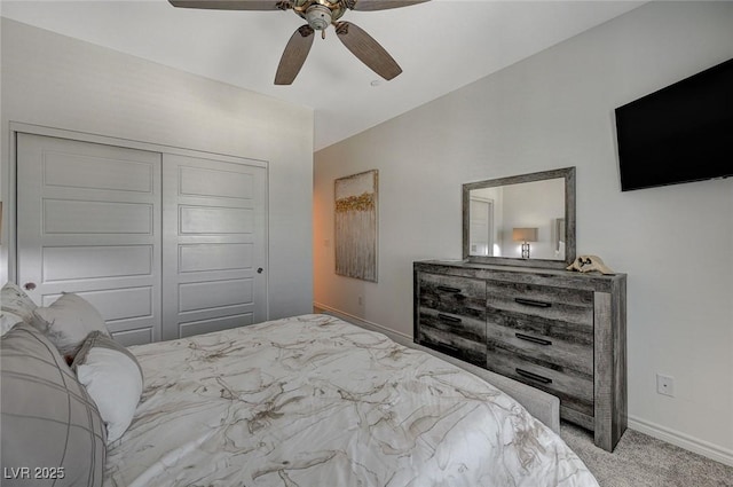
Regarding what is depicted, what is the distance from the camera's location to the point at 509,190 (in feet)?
8.82

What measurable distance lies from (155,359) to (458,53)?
2902 mm

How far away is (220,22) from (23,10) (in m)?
1.27

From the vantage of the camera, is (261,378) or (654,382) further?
(654,382)

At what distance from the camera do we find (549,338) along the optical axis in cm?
199

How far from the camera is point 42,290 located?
224 cm

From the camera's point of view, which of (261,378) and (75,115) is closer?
(261,378)

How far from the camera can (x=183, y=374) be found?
1.35 meters

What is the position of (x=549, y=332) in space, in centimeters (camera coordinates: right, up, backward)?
(117, -57, -199)

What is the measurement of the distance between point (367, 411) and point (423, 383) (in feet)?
0.98

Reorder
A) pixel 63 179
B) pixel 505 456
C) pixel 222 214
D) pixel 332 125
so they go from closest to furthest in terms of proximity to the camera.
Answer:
1. pixel 505 456
2. pixel 63 179
3. pixel 222 214
4. pixel 332 125

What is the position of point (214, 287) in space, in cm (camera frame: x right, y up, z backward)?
(-148, -42, -303)

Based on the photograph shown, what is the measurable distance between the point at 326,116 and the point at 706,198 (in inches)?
135

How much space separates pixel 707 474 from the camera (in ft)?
5.32

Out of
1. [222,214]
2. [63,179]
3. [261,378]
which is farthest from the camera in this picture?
[222,214]

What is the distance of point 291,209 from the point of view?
3.49 meters

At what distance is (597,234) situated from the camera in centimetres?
217

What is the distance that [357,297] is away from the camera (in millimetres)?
4359

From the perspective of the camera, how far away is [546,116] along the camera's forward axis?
7.95 feet

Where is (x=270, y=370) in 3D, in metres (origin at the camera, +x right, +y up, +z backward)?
(-0.43, -0.57, -1.38)

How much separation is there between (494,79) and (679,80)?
1.28 m

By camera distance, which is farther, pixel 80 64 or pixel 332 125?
pixel 332 125

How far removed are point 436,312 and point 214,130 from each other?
8.80 feet
